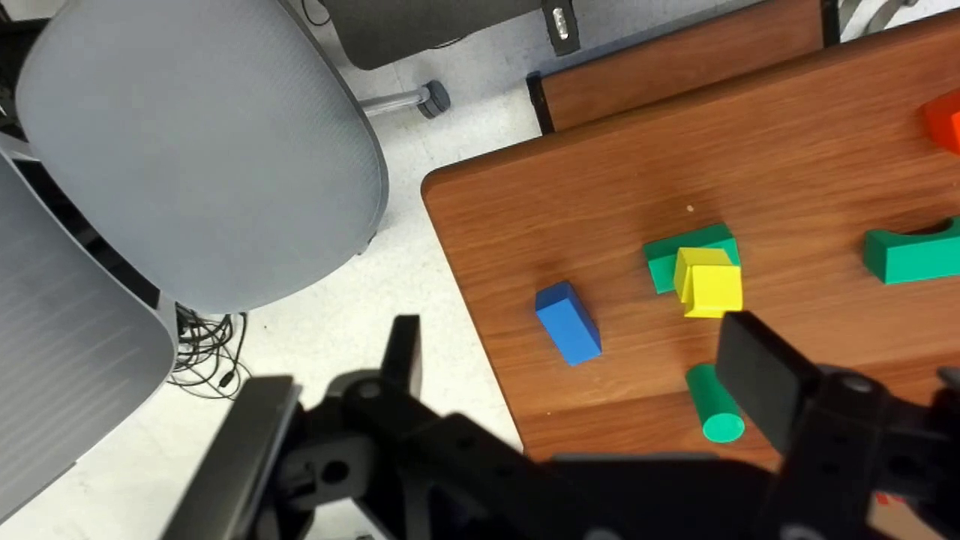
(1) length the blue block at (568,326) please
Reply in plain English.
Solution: Measured end to end, the blue block at (568,326) is approximately 6.7 cm.
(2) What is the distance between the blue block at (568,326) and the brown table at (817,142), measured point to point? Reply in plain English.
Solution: Straight-line distance, the blue block at (568,326) to the brown table at (817,142): 21.4 cm.
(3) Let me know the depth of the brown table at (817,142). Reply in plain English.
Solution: From the viewpoint of this photo, the brown table at (817,142) is 37.1 cm away.
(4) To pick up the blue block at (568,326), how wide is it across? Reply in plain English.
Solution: From the image, the width of the blue block at (568,326) is estimated at 3.6 cm.
